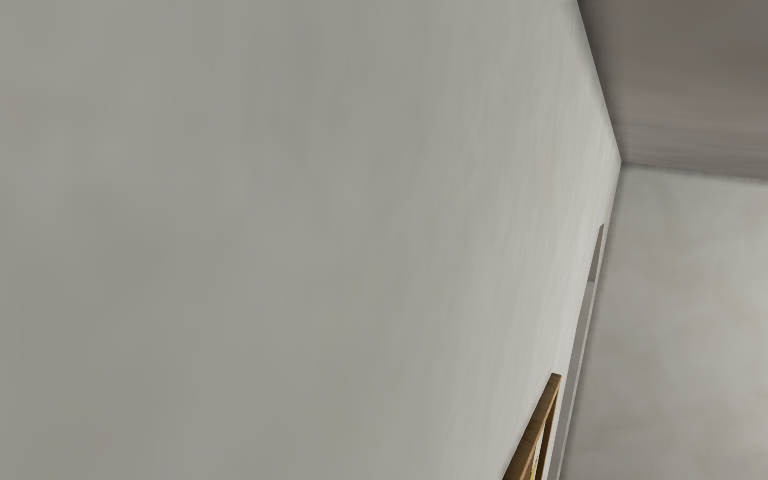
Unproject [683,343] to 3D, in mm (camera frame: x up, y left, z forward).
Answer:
(-547, -1584, 3287)

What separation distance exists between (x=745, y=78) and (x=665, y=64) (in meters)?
0.122

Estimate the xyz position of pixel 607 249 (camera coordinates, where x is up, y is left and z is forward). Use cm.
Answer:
(-5.2, -122.2, 340.0)

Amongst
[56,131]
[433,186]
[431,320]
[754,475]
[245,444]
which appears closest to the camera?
[56,131]

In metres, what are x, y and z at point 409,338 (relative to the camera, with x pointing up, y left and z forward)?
(-0.050, -0.013, 0.318)

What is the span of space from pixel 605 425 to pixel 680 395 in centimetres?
42.9

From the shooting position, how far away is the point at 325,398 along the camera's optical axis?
0.233 meters

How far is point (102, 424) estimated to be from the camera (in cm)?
12.8

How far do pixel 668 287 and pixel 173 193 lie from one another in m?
3.534

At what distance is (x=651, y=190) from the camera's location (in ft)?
10.827

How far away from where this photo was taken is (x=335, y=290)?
0.223 meters

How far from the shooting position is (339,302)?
0.748 ft

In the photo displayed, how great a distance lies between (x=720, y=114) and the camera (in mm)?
1258

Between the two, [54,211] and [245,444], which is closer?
[54,211]

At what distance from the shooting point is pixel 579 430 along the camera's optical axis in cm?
351.3

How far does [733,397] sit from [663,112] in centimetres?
247.3

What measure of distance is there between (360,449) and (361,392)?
31 mm

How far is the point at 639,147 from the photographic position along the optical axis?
2325 mm

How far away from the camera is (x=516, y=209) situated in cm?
54.5

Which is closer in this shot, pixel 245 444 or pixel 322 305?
pixel 245 444

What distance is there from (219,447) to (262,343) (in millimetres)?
31

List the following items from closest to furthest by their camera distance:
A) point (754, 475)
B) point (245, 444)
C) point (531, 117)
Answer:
point (245, 444) → point (531, 117) → point (754, 475)

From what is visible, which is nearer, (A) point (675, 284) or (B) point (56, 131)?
(B) point (56, 131)
